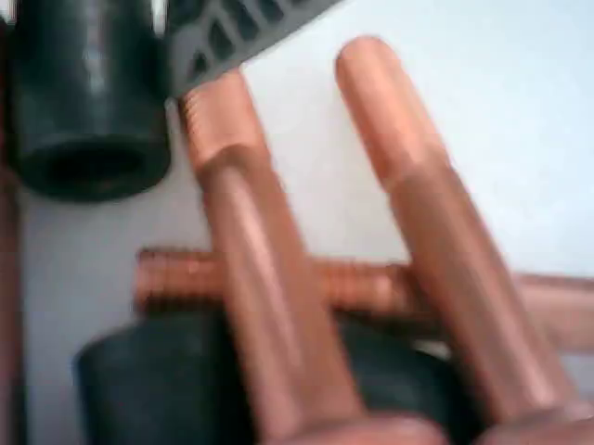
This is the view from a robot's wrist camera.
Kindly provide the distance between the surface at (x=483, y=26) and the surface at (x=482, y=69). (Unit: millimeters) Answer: 11 millimeters
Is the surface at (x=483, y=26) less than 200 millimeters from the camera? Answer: Yes
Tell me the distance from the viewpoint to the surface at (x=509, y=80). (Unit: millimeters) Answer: 120 millimeters from the camera.
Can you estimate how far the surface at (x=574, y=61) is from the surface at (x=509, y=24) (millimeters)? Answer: Estimated: 22 millimeters.
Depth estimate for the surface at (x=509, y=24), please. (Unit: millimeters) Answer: Roughly 116 millimeters from the viewpoint.
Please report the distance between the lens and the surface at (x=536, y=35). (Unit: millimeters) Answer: The camera is 117 millimeters from the surface at (x=536, y=35).
